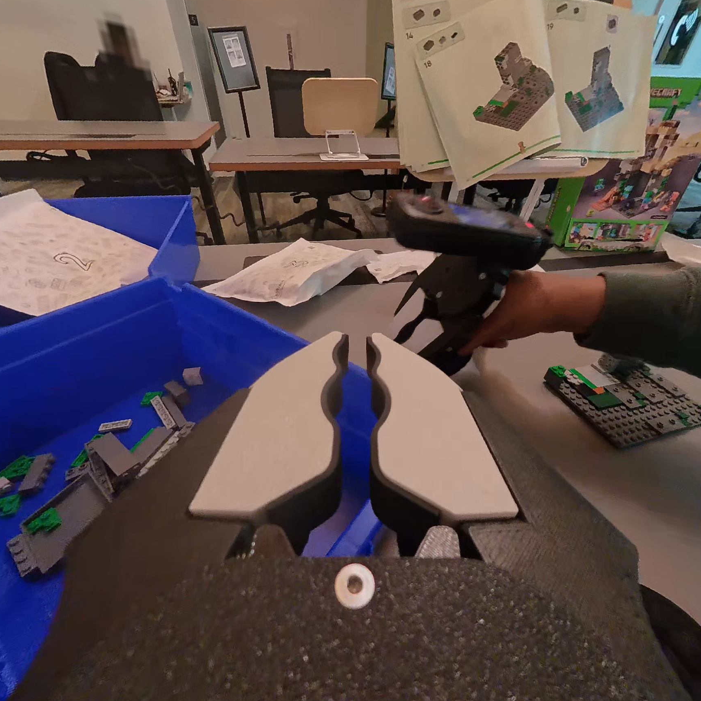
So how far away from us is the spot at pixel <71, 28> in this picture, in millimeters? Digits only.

3253

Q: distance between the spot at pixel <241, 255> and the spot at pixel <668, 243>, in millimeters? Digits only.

786

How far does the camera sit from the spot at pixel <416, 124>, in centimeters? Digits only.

41.6

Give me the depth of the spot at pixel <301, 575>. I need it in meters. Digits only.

0.049

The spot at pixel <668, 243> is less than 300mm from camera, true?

no

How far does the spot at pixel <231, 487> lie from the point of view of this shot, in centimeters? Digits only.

6.7

